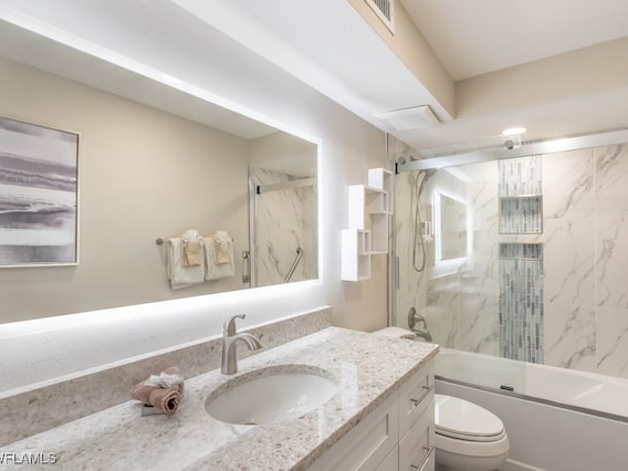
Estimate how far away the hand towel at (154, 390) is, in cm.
89.9
